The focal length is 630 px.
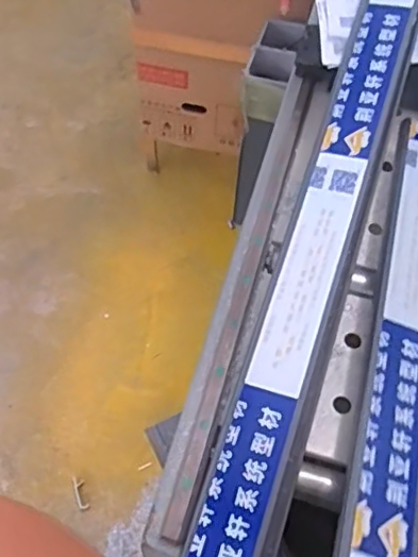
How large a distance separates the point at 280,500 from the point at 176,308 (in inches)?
42.13

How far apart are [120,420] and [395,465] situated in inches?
37.43

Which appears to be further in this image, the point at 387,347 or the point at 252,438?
the point at 387,347

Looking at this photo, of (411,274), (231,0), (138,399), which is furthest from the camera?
(138,399)

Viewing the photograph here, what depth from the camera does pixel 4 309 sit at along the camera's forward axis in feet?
5.26

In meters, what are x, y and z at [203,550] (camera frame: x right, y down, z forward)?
(-0.005, 0.242, 0.572)

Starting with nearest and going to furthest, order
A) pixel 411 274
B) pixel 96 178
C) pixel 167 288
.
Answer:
pixel 411 274 < pixel 167 288 < pixel 96 178

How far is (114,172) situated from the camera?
188.9cm

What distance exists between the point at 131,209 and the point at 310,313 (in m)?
1.26

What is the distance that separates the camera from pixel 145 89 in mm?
1644

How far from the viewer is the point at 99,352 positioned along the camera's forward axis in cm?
157.3

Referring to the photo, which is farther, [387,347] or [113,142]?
[113,142]

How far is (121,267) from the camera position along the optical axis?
5.647 feet

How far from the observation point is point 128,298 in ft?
5.48

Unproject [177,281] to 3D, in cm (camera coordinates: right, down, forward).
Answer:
(-8.7, 0.6, 169.2)

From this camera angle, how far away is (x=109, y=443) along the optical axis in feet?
4.72

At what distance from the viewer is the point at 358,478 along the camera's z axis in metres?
0.59

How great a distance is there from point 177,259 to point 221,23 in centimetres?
62.7

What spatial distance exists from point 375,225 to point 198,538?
0.44 m

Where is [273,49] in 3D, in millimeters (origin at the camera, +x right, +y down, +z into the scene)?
(128, -456, 1238)

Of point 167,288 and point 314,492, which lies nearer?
point 314,492

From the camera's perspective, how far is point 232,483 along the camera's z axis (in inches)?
23.33

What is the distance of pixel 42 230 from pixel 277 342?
127.1 centimetres
